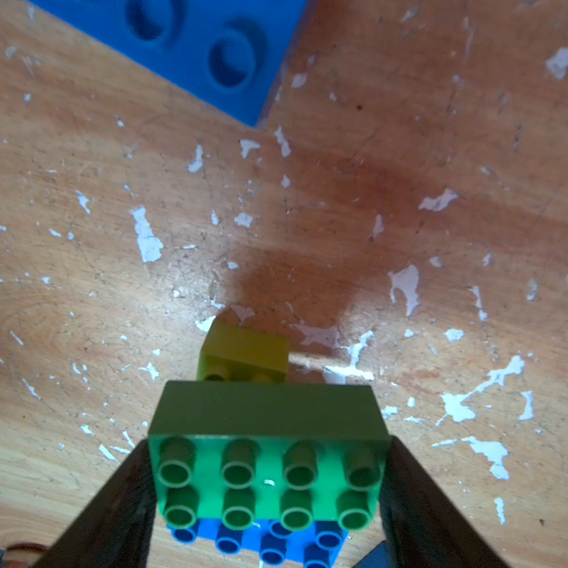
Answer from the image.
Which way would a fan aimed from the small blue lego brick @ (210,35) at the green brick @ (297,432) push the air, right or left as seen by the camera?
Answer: Right.
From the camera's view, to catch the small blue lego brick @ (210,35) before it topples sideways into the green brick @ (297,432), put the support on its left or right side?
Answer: Right.
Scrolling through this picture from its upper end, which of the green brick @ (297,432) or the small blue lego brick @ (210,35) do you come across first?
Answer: The small blue lego brick.
